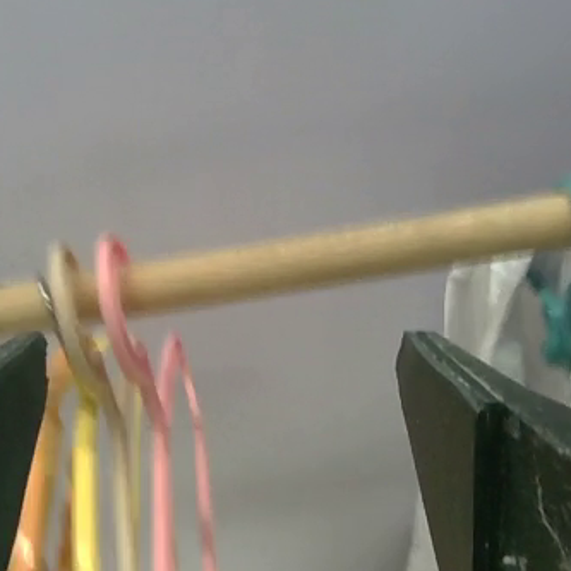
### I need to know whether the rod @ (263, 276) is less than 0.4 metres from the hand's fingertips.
Yep.

